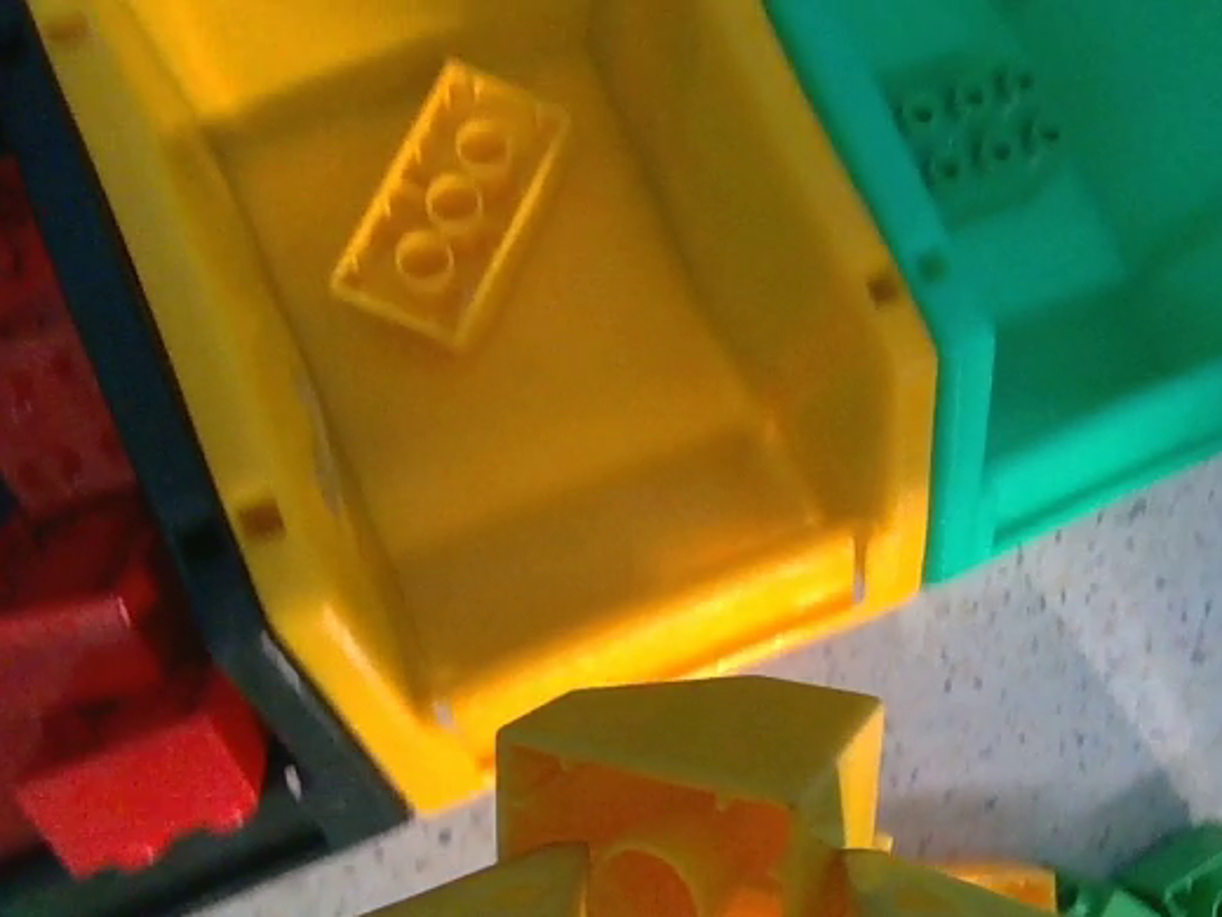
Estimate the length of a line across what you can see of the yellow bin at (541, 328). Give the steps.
True span ≈ 11.9 cm
Opposite edges: (192, 421), (834, 164)
Span in pixels = √((834 − 192)² + (421 − 164)²) = 692 px
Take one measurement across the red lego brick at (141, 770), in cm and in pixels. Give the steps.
True span ≈ 2.5 cm
Opposite edges: (120, 709), (168, 847)
Span in pixels = √((168 − 120)² + (847 − 709)²) = 146 px
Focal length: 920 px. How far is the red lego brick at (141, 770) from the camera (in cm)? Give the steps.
Depth = focal length × true span ÷ span in pixels = 920 × 2.5 ÷ 146 = 15.8 cm
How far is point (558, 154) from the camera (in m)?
0.222
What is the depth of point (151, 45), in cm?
17.7
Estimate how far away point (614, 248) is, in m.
0.237
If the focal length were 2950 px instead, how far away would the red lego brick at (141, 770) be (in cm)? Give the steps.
Depth = focal length × true span ÷ span in pixels = 2950 × 2.5 ÷ 146 = 50.5 cm
